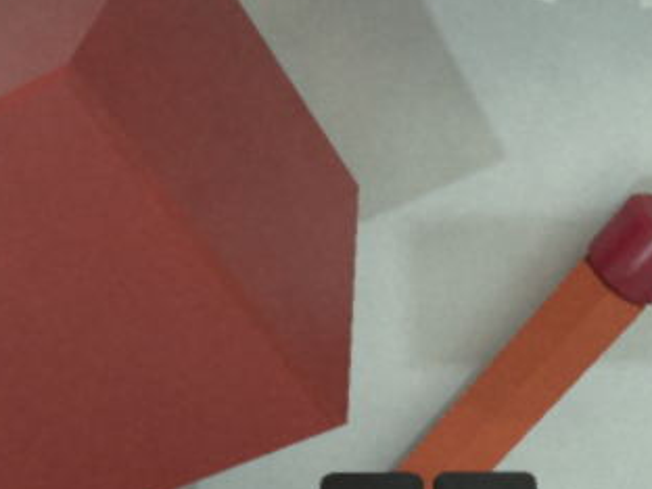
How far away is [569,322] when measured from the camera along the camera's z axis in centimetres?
11.8

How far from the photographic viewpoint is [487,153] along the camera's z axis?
4.53 inches

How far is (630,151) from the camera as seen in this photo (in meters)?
0.114

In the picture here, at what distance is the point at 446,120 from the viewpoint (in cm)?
11.3

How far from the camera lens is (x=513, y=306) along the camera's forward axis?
12.8cm

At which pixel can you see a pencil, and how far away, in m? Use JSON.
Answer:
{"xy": [550, 352], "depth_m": 0.120}

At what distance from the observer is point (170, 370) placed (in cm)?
8.4

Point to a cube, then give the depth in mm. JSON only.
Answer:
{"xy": [61, 247], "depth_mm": 77}

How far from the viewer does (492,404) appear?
127 mm
